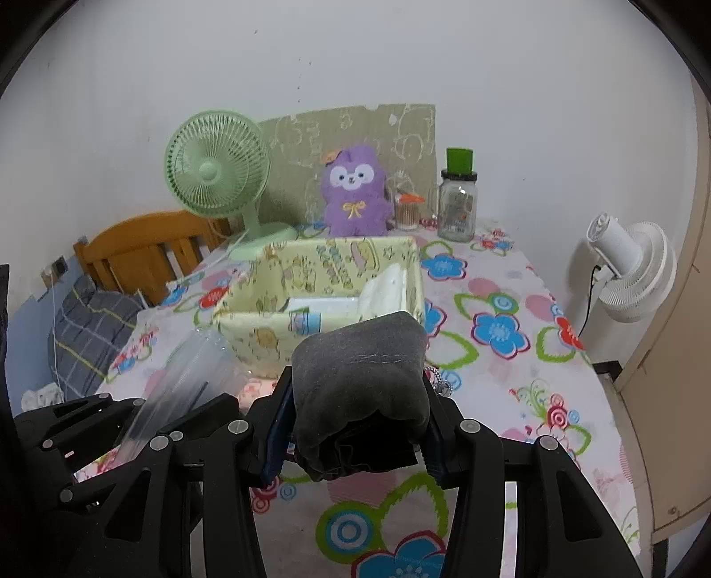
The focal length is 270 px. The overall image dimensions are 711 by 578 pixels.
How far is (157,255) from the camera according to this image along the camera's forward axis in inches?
29.51

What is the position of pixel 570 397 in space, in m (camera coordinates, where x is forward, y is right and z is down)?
(0.217, 0.238, 0.102)

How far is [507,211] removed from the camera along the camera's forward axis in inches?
22.95

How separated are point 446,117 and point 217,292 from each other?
23.67 inches

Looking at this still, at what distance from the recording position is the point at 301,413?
8.4 cm

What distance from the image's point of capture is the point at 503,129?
0.46m

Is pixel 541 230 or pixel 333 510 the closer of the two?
pixel 333 510

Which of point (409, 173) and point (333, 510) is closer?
point (333, 510)

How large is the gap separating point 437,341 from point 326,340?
237 mm

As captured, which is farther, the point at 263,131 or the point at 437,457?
the point at 263,131

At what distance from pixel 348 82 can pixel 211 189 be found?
37.3cm

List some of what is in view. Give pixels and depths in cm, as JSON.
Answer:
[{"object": "yellow printed fabric basket", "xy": [310, 316], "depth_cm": 21.9}, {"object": "flowered tablecloth", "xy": [502, 311], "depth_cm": 33.9}]

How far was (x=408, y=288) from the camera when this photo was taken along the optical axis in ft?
0.93

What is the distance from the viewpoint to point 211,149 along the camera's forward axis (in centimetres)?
36.9

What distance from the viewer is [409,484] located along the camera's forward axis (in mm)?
188

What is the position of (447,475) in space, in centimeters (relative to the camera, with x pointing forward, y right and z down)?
(6.1, 2.6, 4.7)

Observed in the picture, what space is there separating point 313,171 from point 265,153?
202 mm

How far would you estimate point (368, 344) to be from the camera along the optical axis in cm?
9.6
